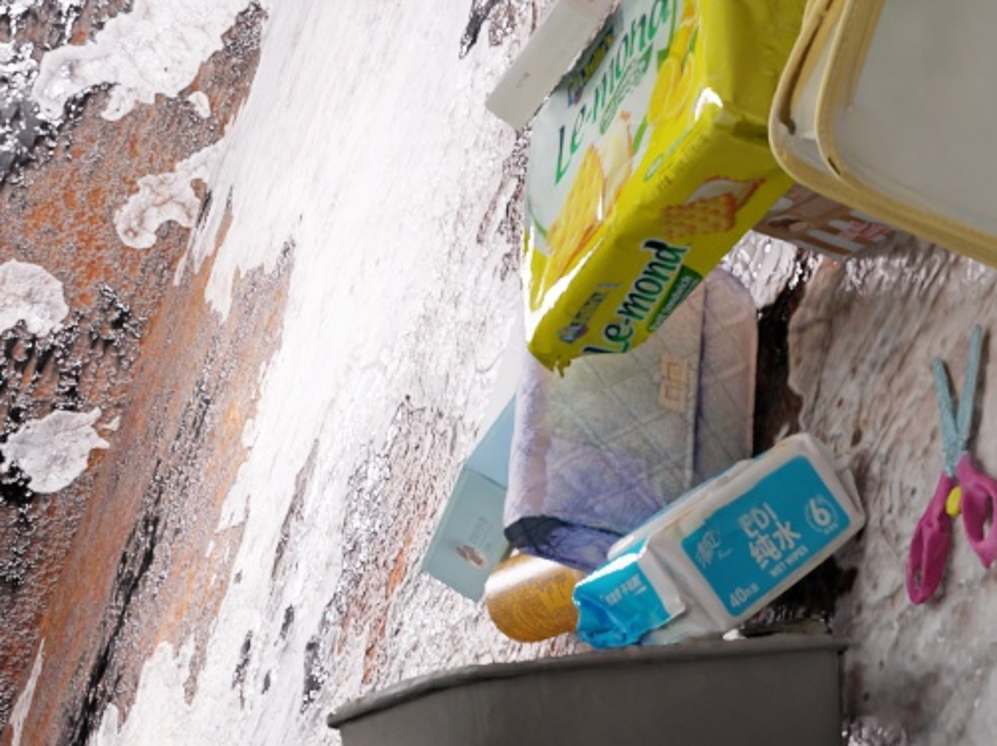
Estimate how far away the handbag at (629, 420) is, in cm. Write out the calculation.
Endpoints: (735, 277), (512, 548)
Physical size ≈ 19.3 cm
Apparent size = √((735 - 512)² + (548 - 277)²) = 351 px
Focal length ≈ 1820 px
Depth = focal length · physical size / apparent size = 1820 · 19.3 / 351 = 100.1 cm
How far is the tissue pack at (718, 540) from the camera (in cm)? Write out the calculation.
Endpoints: (580, 641), (832, 457)
Physical size ≈ 15.1 cm
Apparent size = √((832 - 580)² + (641 - 457)²) = 312 px
Depth = focal length · physical size / apparent size = 1820 · 15.1 / 312 = 88.1 cm
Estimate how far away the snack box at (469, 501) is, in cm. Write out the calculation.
Endpoints: (514, 403), (437, 581)
Physical size ≈ 12.6 cm
Apparent size = √((514 - 437)² + (581 - 403)²) = 194 px
Depth = focal length · physical size / apparent size = 1820 · 12.6 / 194 = 118.2 cm
